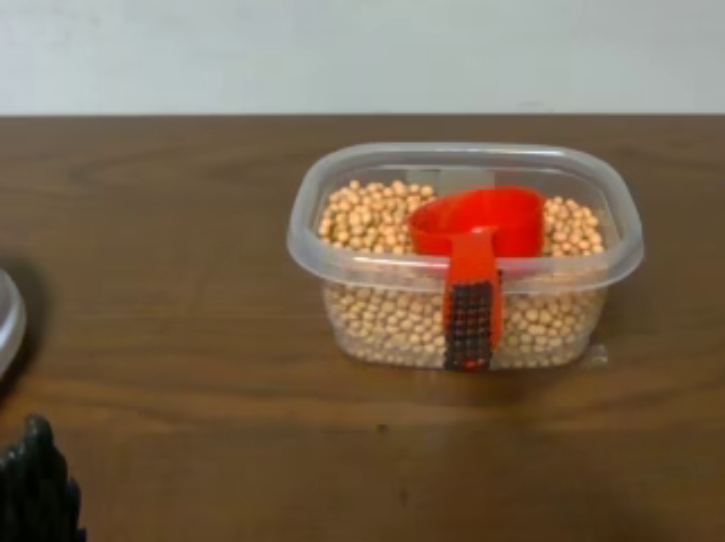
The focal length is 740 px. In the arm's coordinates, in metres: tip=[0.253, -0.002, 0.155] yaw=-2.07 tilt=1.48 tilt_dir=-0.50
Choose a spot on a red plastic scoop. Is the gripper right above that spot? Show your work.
Red plastic scoop: pixel (484, 235)
Where the gripper would land: below the image
Offset right in the image ≈ 0.026 m
Offset up in the image ≈ 0.203 m
Image right, in the arm's axes = (cos(yaw), sin(yaw)) = (cos(-2.07), sin(-2.07)) = (-0.479, -0.878)
Image up, in the arm's axes = (-sin(yaw), cos(yaw)) = (0.878, -0.479)
Move = offset right × image right + offset up × image up = 0.026 × (-0.479, -0.878) + 0.203 × (0.878, -0.479) = (0.166, -0.120) m
Goal = tip + move = (0.253, -0.002) + (0.166, -0.120) = (0.419, -0.122) m
Distance to move = √(0.166² + (-0.120)²) = 0.205 m
Lined up (within 0.02 m)? 0.205 ≥ 0.02, so no
